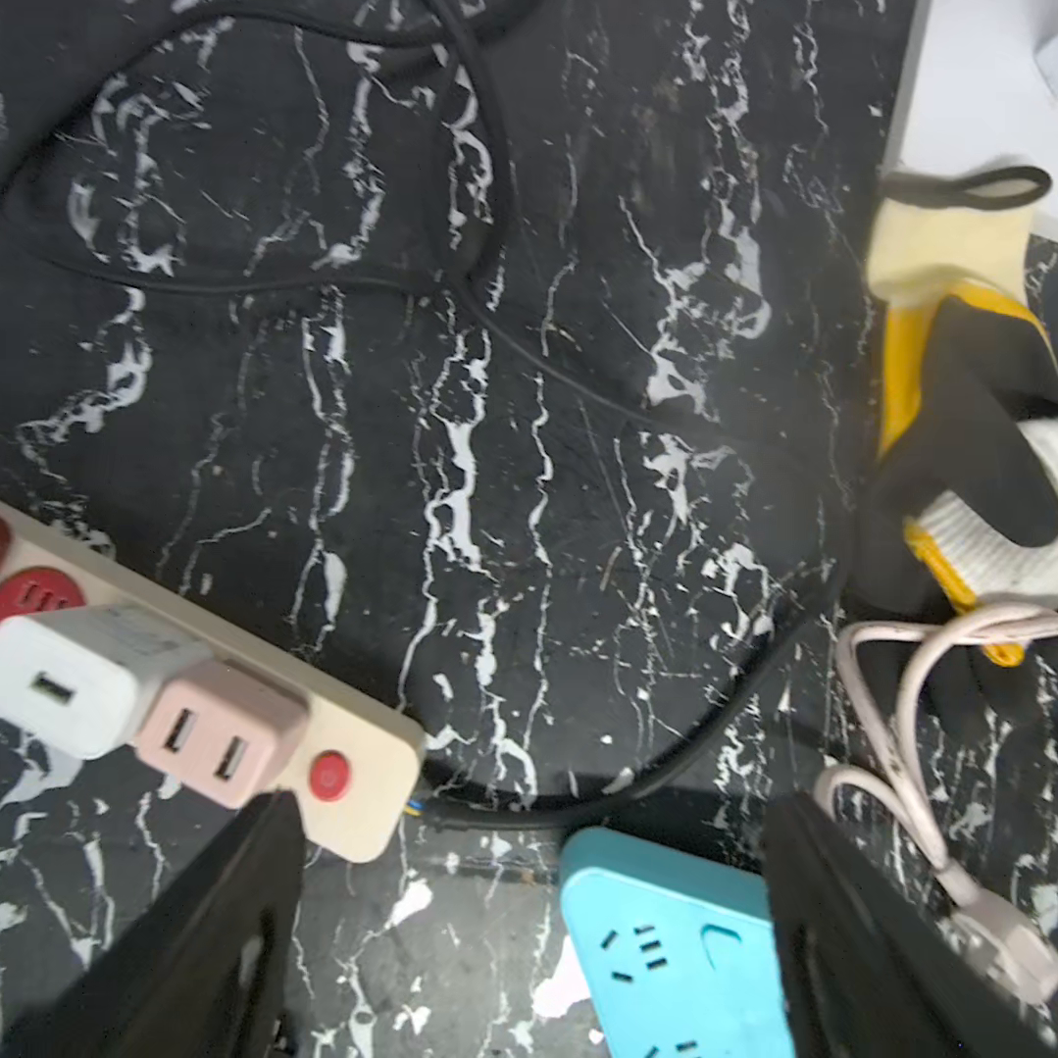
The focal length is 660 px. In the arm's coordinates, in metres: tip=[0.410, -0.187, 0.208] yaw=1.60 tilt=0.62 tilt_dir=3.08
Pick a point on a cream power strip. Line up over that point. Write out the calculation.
Cream power strip: at (351, 774)
Where the gripper would land: (508, 653)
Gap right in the picture ≈ -0.060 m
Gap up in the picture ≈ -0.038 m
Picture right, in the arm's axes = (cos(yaw), sin(yaw)) = (cos(1.60), sin(1.60)) = (-0.029, 1.000)
Picture up, in the arm's axes = (-sin(yaw), cos(yaw)) = (-1.000, -0.029)
Move = gap right × picture right + gap up × picture up = -0.060 × (-0.029, 1.000) + (-0.038) × (-1.000, -0.029) = (0.040, -0.059) m
Target = tip + move = (0.410, -0.187) + (0.040, -0.059) = (0.450, -0.246) m
Length of the move = √(0.040² + (-0.059)²) = 0.071 m
Lined up before moving (within 0.02 m)? 0.071 ≥ 0.02, so no
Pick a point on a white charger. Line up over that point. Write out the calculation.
White charger: at (70, 672)
Where the gripper would land: (508, 653)
Gap right in the picture ≈ -0.130 m
Gap up in the picture ≈ 0.007 m (measured parallel to the ground, though from here the point appears below the landing spot)
Picture right, in the arm's axes = (cos(yaw), sin(yaw)) = (cos(1.60), sin(1.60)) = (-0.029, 1.000)
Picture up, in the arm's axes = (-sin(yaw), cos(yaw)) = (-1.000, -0.029)
Move = gap right × picture right + gap up × picture up = -0.130 × (-0.029, 1.000) + 0.007 × (-1.000, -0.029) = (-0.003, -0.130) m
Target = tip + move = (0.410, -0.187) + (-0.003, -0.130) = (0.407, -0.317) m
Length of the move = √((-0.003)² + (-0.130)²) = 0.130 m
Lined up before moving (within 0.02 m)? 0.130 ≥ 0.02, so no
